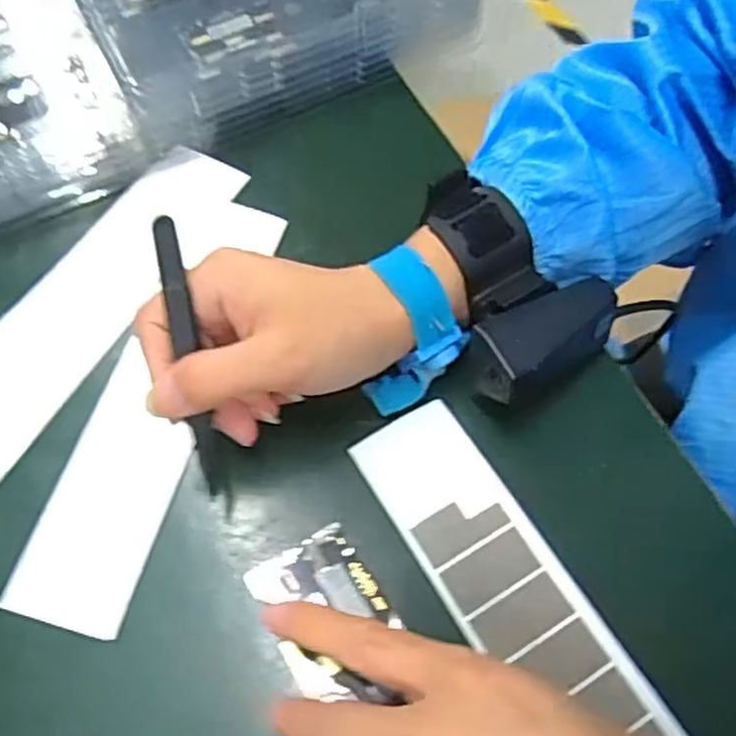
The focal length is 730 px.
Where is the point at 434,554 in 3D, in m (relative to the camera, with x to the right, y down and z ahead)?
(0.028, 0.079, 0.307)

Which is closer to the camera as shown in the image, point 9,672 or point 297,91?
point 9,672

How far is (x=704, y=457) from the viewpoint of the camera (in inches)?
14.33

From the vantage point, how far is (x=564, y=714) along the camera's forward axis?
20.8 cm

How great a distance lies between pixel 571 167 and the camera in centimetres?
31.4

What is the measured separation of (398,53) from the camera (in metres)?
0.417

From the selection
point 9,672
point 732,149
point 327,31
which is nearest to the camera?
point 9,672

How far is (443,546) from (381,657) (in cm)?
8.1

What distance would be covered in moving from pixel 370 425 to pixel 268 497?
2.21 inches

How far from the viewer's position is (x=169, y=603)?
11.93 inches

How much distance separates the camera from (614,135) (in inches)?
12.32

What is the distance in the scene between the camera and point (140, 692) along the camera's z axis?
285 millimetres

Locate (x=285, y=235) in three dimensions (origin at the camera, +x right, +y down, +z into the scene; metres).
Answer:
(-0.044, -0.070, 0.389)

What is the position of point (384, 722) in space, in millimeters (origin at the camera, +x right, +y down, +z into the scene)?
(5, 113, 231)

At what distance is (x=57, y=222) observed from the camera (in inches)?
15.21

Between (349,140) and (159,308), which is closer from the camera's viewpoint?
(159,308)

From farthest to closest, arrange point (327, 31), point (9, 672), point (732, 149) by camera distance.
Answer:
1. point (327, 31)
2. point (732, 149)
3. point (9, 672)

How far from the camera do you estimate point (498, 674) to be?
219mm

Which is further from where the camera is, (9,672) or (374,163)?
(374,163)

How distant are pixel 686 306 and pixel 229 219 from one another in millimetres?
253

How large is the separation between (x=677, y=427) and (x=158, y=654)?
26.7 cm

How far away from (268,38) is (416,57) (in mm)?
84

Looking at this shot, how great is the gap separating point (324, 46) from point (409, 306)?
180 millimetres
